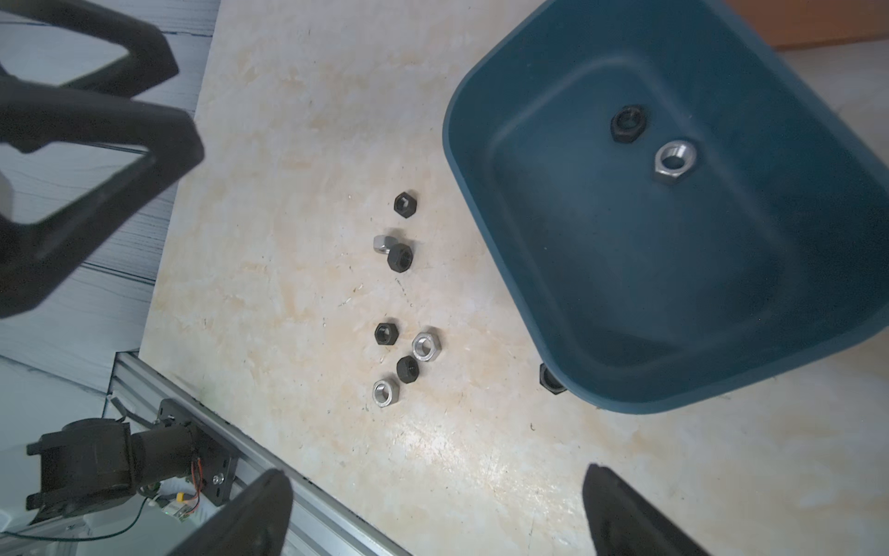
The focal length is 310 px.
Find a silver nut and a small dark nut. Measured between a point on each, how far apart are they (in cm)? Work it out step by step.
Silver nut: pixel (677, 155), depth ≈ 21.5 cm
Small dark nut: pixel (405, 367), depth ≈ 28.1 cm
Gap across the image ≈ 24.7 cm
Depth gap = 28.1 - 21.5 = 6.6 cm
Total distance = √(gap across the image² + depth gap²) = √(24.7² + 6.6²) = 25.6 cm
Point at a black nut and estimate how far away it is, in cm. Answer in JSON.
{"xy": [628, 122], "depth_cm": 22.8}
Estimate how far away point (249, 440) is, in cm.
39.8
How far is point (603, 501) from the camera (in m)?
0.082
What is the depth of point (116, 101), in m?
0.091
